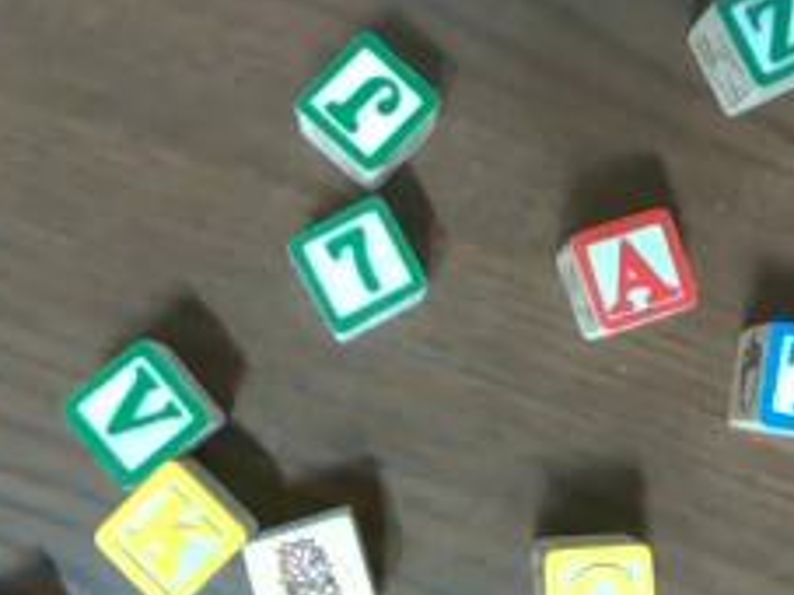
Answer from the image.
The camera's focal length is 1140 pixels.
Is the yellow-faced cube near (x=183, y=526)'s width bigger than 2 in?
No
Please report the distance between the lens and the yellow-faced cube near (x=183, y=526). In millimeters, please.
I'd say 305 mm.
